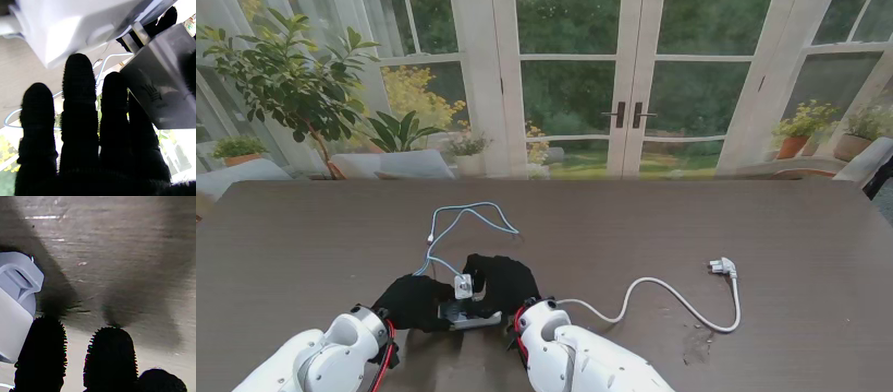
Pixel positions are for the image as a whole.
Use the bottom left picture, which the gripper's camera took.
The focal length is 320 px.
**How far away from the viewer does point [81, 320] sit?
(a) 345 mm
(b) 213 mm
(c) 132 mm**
c

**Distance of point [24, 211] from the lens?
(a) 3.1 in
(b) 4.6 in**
a

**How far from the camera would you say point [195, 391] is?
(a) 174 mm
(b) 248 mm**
a

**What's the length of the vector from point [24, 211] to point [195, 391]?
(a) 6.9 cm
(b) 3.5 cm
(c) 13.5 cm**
c

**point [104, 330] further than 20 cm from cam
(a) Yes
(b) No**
b

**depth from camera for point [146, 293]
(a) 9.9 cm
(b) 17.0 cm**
a

